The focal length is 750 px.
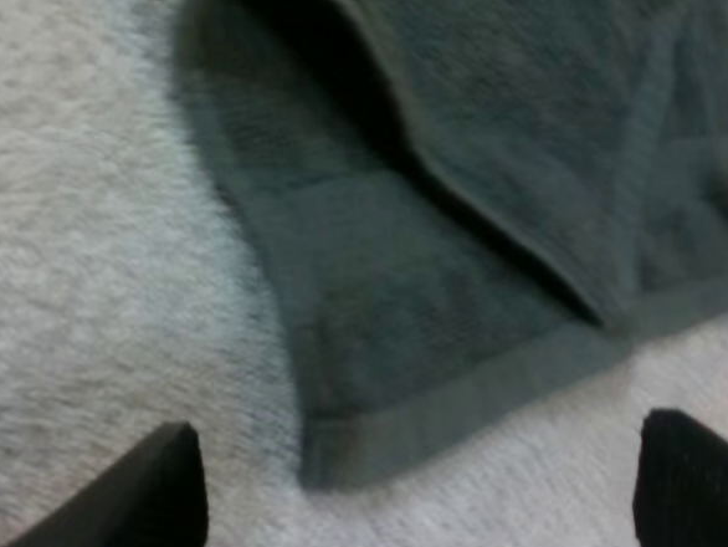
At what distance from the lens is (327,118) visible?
0.164 m

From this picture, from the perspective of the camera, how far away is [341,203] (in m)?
0.162

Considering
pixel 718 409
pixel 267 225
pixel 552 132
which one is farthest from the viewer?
pixel 718 409

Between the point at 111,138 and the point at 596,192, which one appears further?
the point at 596,192

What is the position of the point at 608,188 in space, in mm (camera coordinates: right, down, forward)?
(73, -25, 225)

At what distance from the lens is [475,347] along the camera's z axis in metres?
0.184

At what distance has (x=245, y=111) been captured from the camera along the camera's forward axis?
0.153 meters

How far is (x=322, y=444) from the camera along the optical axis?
152 millimetres

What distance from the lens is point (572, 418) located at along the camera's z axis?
0.205 metres

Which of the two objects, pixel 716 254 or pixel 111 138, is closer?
pixel 111 138

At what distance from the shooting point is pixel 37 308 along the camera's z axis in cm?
12.2

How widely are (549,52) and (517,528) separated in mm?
129

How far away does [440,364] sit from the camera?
17.6 cm

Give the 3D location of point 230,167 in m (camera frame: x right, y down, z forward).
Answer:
(-0.026, -0.021, 0.148)

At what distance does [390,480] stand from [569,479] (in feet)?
0.208

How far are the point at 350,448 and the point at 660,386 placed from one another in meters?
0.125

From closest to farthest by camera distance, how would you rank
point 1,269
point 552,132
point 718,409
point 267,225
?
point 1,269
point 267,225
point 552,132
point 718,409

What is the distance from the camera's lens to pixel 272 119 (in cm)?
15.7

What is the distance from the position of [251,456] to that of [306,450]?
0.012 metres

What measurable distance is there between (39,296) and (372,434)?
0.236 feet

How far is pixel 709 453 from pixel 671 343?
173 mm

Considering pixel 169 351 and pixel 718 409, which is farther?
pixel 718 409

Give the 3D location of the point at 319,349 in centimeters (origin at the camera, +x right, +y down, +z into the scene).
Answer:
(-0.9, 1.6, 15.5)
